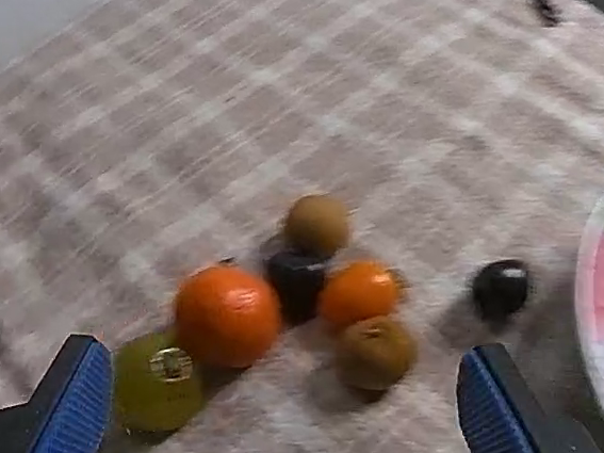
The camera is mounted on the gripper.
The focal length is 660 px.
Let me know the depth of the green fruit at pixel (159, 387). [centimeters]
20.7 cm.
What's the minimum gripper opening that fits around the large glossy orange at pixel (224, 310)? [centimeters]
3.6 cm.
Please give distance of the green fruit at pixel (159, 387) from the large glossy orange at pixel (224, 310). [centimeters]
3.4 cm.
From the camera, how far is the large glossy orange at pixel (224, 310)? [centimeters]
21.6 cm.
